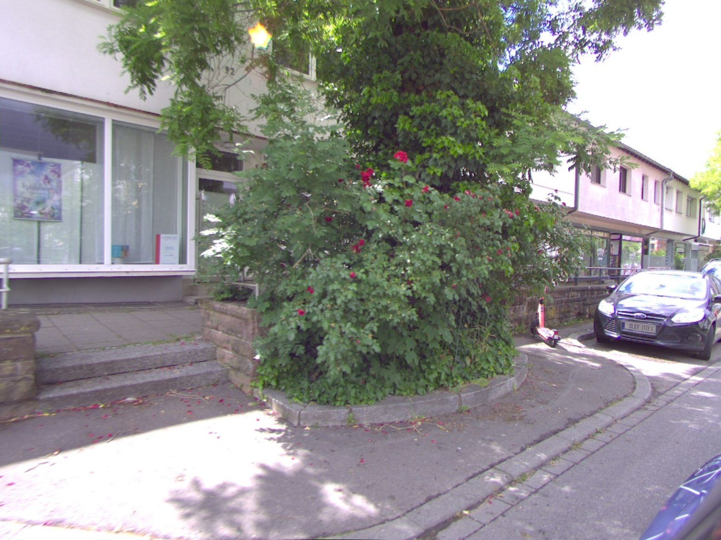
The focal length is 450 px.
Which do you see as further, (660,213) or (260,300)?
(660,213)

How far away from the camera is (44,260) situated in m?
6.27

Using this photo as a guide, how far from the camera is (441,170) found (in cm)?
457

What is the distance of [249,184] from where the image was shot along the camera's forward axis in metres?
3.65

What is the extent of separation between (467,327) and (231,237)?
3.07m

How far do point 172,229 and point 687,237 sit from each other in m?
37.5

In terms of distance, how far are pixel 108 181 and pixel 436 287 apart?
5.73m

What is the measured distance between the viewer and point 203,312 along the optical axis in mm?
5045

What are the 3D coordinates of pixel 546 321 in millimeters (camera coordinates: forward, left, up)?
(8265, -3328, -883)

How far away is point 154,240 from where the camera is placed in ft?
24.8

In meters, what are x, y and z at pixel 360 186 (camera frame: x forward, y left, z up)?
(4.18, 0.01, 0.75)

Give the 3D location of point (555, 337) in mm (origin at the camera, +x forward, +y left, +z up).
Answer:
(7585, -3197, -1065)

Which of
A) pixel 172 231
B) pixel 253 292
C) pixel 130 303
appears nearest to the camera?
pixel 253 292

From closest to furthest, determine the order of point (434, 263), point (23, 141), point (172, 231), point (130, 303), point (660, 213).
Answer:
point (434, 263)
point (130, 303)
point (172, 231)
point (23, 141)
point (660, 213)

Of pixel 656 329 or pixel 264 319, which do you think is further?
pixel 656 329

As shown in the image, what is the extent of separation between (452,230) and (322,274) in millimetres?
1154

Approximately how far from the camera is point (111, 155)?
700 centimetres

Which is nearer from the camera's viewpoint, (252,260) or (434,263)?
(434,263)

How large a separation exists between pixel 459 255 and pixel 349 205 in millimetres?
997

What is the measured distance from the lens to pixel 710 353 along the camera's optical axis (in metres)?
8.01

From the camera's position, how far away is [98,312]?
20.2 feet

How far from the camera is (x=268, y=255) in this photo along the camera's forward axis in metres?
4.29

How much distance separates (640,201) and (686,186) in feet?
30.6
